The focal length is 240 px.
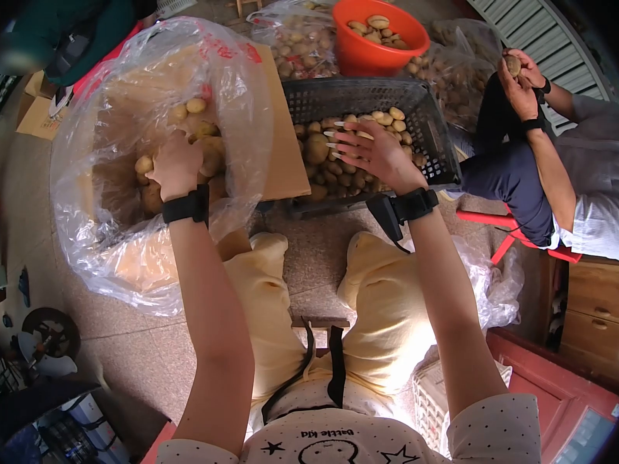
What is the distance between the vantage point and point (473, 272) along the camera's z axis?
61.7cm

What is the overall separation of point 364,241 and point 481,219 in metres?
0.688

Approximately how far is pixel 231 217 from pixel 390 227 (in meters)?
0.226

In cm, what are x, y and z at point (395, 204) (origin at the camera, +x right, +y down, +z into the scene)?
(11.9, -3.9, 31.6)

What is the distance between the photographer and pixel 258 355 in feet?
1.035

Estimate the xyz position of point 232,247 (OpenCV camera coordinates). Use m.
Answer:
(-0.126, 0.024, 0.378)

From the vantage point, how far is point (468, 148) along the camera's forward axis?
0.773m

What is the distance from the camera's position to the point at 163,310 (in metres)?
0.386

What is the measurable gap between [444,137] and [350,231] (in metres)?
0.442

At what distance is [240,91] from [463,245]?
79.3cm

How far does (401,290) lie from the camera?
331mm

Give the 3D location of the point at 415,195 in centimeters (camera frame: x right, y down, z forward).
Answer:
(13.9, -5.0, 29.1)

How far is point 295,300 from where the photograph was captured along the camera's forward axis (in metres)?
0.788

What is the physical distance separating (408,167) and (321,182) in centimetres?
47.5

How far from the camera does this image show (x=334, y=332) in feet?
1.754

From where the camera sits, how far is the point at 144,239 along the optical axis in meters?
0.310

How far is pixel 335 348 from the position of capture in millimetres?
473
